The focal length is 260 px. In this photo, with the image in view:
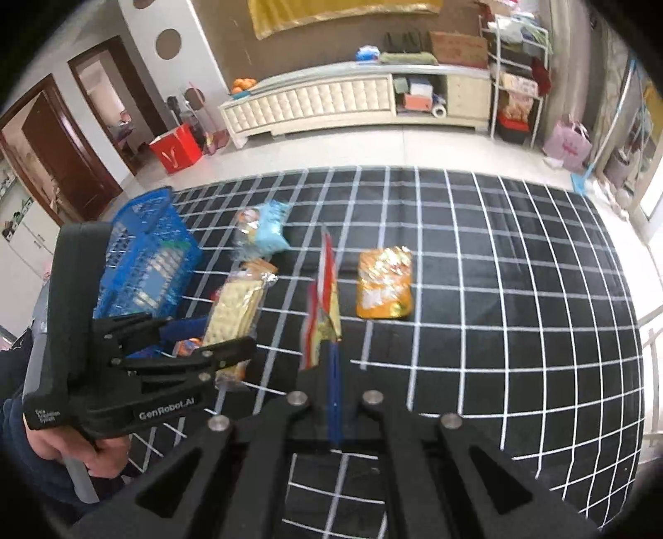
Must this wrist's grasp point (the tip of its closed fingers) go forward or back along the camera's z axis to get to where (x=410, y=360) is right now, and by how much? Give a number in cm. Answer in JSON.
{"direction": "forward", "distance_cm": 11.1}

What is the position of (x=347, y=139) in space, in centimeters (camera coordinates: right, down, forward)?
(8.7, -84.3, 134.3)

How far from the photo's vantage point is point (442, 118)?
1196 mm

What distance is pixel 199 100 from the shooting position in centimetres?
151.5

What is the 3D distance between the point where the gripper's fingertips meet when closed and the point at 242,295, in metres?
0.110

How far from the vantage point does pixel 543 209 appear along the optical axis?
0.299m

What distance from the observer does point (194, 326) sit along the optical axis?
19.2 cm

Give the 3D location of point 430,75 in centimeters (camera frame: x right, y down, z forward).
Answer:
(57.0, -119.7, 103.2)

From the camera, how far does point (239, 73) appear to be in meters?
1.377

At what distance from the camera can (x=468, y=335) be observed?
238 millimetres

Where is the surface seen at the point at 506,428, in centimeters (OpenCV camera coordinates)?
(17.1, 14.5, 17.5)

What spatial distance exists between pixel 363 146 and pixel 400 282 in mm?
1234

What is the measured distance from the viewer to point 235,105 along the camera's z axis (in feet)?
4.337

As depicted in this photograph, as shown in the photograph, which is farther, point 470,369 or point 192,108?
point 192,108

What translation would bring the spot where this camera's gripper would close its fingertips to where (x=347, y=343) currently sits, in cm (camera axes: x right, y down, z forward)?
(1.5, 3.0, 13.5)

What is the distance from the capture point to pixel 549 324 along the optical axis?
215 mm

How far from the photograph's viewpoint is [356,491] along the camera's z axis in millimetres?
178

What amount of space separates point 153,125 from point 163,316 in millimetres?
3961

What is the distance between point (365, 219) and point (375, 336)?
6.83 inches

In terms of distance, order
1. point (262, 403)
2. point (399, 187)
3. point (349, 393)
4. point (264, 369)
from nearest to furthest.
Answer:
1. point (349, 393)
2. point (262, 403)
3. point (264, 369)
4. point (399, 187)

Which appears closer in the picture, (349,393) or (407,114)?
(349,393)

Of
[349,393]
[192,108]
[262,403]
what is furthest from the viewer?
[192,108]

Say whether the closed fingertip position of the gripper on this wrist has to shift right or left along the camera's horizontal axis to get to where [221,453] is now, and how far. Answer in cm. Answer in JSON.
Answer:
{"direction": "left", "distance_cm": 3.1}

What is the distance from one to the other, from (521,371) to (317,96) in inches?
63.67

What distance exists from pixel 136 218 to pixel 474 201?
580mm

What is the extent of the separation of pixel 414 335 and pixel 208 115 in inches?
94.09

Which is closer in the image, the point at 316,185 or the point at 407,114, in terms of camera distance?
the point at 316,185
